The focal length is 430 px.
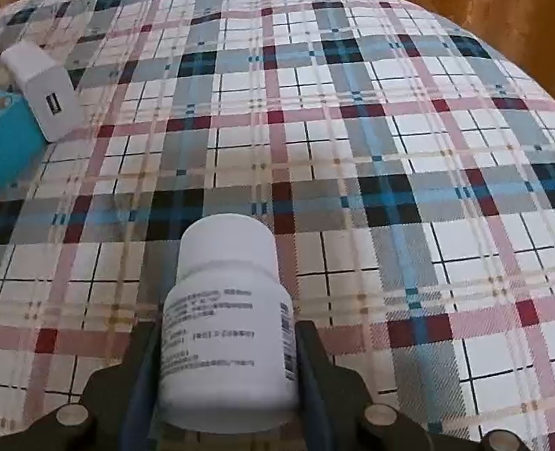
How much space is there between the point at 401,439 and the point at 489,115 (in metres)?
0.167

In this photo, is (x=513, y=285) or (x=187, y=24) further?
(x=187, y=24)

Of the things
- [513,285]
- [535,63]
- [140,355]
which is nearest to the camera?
[140,355]

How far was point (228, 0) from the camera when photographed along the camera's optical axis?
0.869 ft

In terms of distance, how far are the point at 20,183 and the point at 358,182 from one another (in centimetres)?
15.1

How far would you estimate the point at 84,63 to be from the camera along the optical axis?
0.233 metres

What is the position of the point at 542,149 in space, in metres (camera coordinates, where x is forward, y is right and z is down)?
(0.170, 0.126, -0.035)

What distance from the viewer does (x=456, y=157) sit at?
0.559ft

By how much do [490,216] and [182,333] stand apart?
12.2 cm

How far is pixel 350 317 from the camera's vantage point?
5.16 inches

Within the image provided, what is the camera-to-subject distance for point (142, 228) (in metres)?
0.155

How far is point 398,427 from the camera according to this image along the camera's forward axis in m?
0.075

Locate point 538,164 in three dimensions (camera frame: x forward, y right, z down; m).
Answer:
(0.165, 0.118, -0.026)

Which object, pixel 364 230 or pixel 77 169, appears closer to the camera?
pixel 364 230

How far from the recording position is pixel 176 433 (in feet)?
0.360

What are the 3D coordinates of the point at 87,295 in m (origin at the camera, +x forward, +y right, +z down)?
(0.137, -0.066, 0.025)

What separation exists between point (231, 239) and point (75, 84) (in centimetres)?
17.0

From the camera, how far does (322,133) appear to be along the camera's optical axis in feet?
0.603

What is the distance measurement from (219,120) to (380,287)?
0.107m

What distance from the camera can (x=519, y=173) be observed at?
16.2 centimetres

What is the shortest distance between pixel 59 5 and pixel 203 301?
312 millimetres

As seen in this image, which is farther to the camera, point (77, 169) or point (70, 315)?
point (77, 169)

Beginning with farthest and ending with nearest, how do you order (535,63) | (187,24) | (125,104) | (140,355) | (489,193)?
(535,63)
(187,24)
(125,104)
(489,193)
(140,355)
